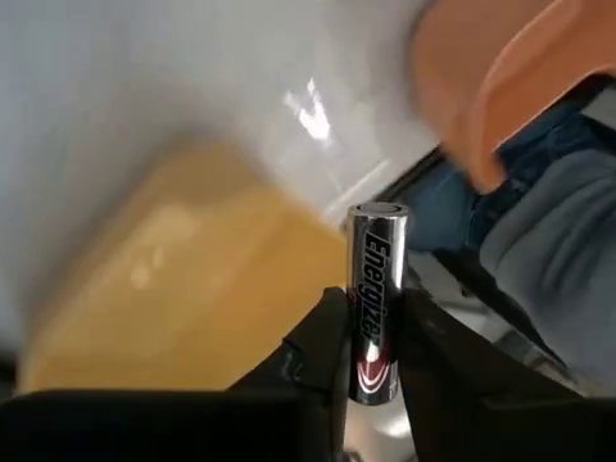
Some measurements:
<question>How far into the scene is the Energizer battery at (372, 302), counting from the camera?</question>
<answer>Approximately 89 millimetres</answer>
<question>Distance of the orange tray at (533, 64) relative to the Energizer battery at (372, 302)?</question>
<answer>Approximately 217 millimetres</answer>
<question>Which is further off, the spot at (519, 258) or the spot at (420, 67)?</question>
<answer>The spot at (519, 258)</answer>
